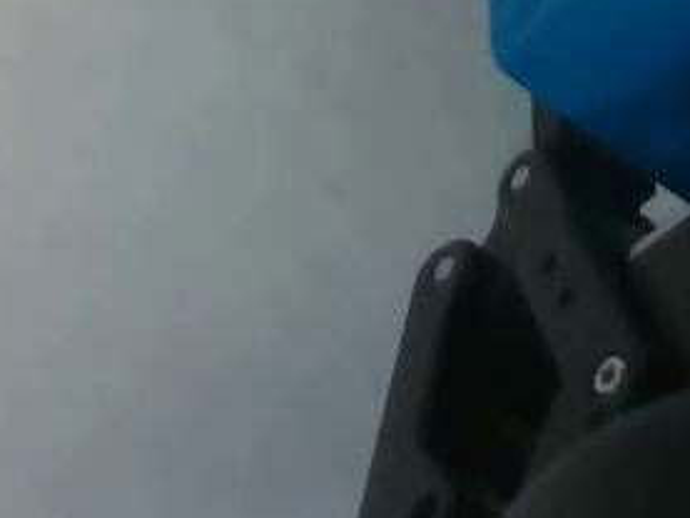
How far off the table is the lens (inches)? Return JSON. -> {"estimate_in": 10.9}
